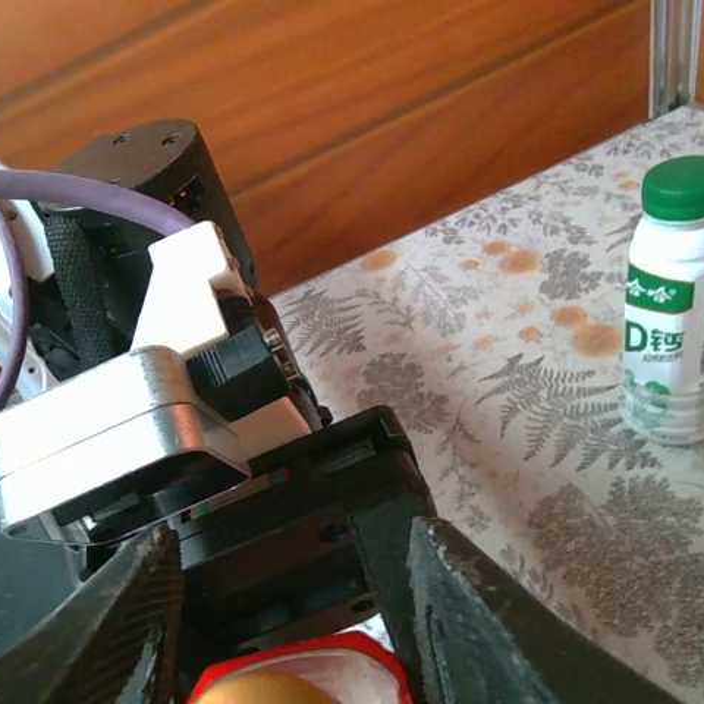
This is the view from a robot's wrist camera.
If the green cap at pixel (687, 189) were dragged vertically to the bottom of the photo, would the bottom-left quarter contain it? no
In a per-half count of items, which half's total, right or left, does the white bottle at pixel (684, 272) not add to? left
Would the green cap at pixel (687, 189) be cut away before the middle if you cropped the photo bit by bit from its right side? yes
